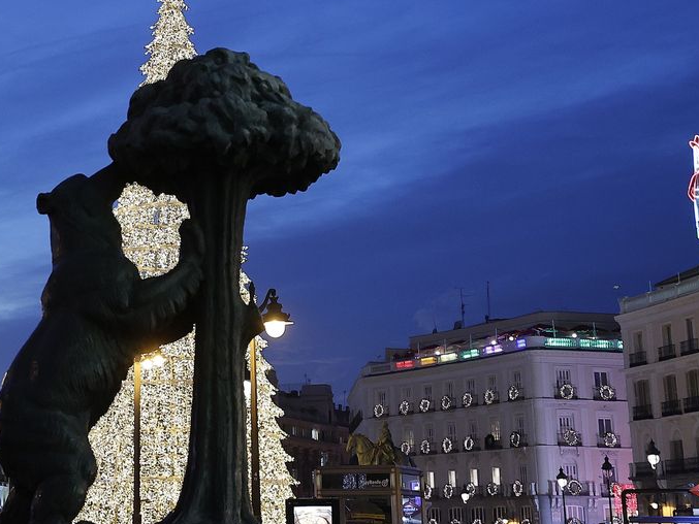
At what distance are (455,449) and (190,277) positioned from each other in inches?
2815

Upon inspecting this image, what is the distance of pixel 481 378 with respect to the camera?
7569 centimetres

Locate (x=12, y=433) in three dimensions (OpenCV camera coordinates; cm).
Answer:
(-147, 75, 511)

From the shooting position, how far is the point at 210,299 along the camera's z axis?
5589 mm

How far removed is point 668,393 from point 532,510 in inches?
602

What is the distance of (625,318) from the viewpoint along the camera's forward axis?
61.1m

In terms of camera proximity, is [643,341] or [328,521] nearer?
[328,521]

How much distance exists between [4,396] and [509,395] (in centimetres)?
6914

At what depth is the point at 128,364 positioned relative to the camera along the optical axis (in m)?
5.44

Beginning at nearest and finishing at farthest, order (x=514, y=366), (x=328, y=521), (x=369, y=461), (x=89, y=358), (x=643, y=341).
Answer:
1. (x=89, y=358)
2. (x=328, y=521)
3. (x=369, y=461)
4. (x=643, y=341)
5. (x=514, y=366)

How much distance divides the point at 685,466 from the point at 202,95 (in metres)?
52.9

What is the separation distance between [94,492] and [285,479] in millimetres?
4543

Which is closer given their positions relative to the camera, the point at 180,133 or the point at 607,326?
the point at 180,133

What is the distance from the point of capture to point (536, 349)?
2844 inches

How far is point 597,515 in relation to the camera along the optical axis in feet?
228

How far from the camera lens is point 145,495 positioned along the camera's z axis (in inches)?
984

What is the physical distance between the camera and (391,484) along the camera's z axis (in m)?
29.2

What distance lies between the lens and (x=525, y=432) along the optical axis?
2830 inches

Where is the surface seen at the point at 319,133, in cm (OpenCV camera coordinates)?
(-15, -63, 586)

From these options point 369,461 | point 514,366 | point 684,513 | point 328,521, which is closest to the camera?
point 328,521

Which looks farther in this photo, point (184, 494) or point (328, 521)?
point (328, 521)

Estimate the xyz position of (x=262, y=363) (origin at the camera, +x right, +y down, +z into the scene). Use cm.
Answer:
(-196, 230, 2686)

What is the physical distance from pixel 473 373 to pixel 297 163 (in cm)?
7118
